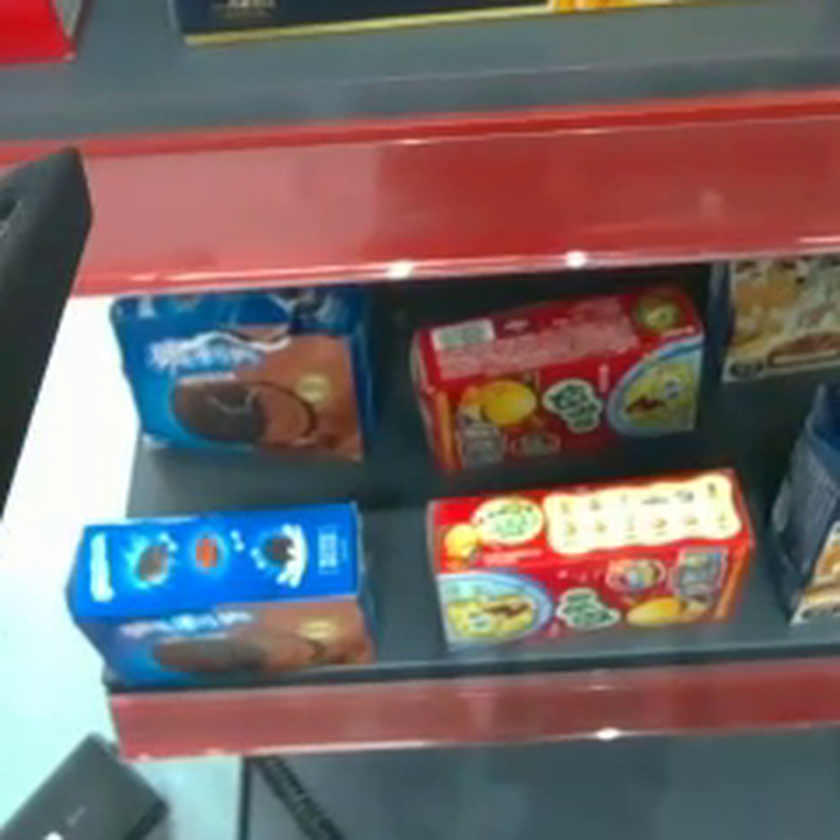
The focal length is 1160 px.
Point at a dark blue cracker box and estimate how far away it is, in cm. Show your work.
Location: (211, 596)
Edge pixels: (72, 609), (362, 585)
Span in the image = √((362 - 72)² + (609 - 585)²) = 291 px
Physical span ≈ 12.4 cm
Depth = focal length × physical span / span in the image = 1160 × 12.4 / 291 = 49.4 cm
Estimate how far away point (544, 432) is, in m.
0.574
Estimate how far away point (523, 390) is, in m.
0.553
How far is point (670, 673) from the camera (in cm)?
54.5
